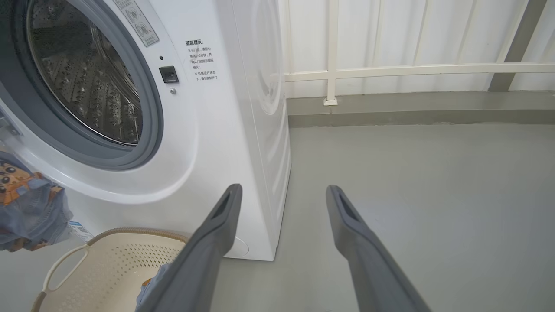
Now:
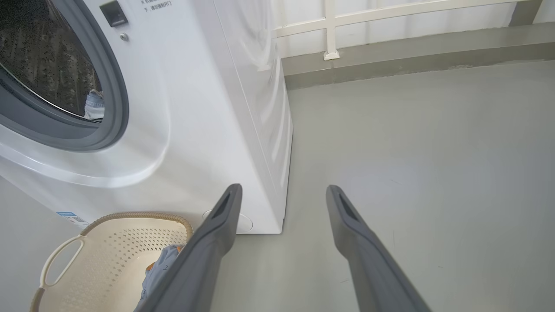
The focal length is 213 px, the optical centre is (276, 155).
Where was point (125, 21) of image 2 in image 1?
[176, 81]
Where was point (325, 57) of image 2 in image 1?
[324, 103]
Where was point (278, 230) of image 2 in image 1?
[271, 258]
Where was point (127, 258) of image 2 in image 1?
[124, 272]
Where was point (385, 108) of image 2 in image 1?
[375, 153]
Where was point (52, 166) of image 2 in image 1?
[75, 178]
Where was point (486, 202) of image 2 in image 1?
[459, 248]
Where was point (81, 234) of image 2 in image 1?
[87, 244]
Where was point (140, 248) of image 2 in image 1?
[137, 263]
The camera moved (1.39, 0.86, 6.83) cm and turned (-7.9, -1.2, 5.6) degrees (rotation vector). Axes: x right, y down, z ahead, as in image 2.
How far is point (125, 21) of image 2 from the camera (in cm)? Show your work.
In image 1: (176, 81)
Lens distortion: too large to triangulate
Depth: about 21.7 cm
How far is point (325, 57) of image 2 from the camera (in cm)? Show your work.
In image 1: (324, 103)
Lens distortion: small
Corrected for the turn = (324, 103) rotated by (7.9, 1.2, -5.6) degrees = (324, 65)
Parallax in y = 65 - 57 = 8 px, too small to triangulate
Depth: about 96.0 cm
